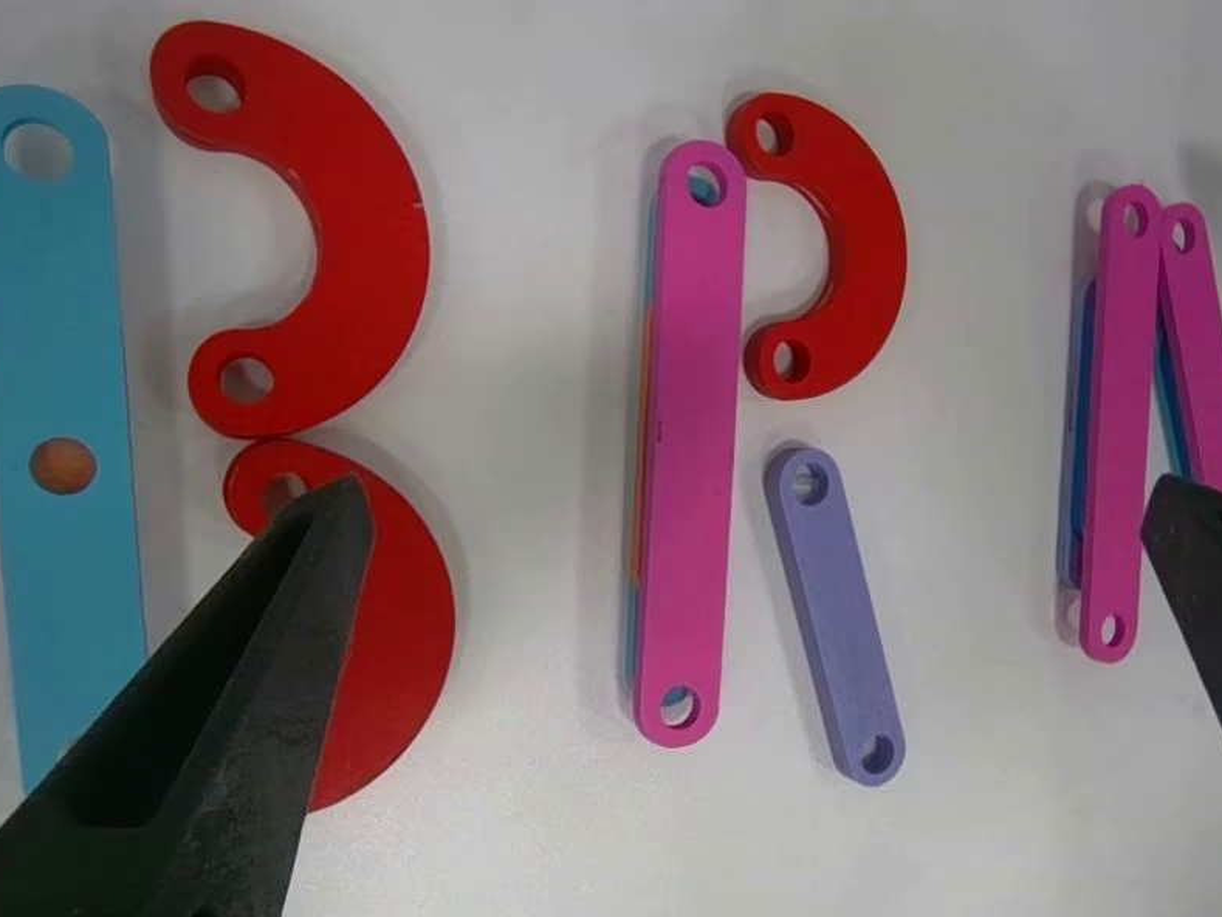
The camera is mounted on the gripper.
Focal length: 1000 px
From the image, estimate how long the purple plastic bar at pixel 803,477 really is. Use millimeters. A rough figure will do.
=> about 87 mm
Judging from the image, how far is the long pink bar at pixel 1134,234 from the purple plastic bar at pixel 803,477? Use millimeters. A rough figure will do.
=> about 123 mm
